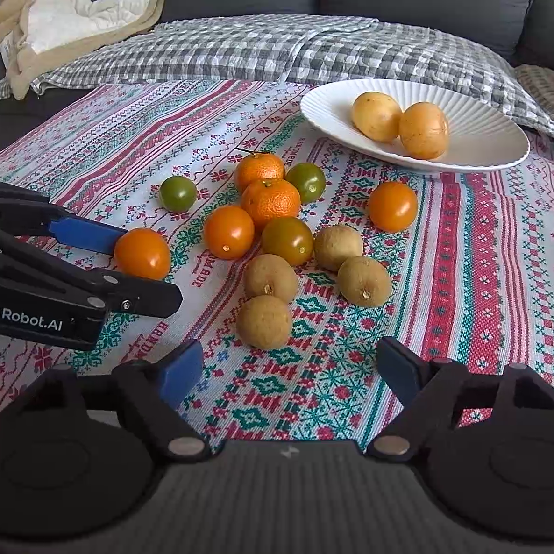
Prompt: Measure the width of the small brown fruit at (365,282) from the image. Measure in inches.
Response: Approximately 1.1 inches.

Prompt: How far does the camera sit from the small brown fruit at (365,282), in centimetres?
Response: Approximately 16.7 centimetres.

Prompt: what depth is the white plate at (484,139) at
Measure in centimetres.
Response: Approximately 27.7 centimetres.

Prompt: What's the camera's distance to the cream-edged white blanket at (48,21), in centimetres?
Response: Approximately 78.9 centimetres.

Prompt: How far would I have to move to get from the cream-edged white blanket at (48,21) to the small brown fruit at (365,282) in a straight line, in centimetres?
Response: Approximately 140.7 centimetres.

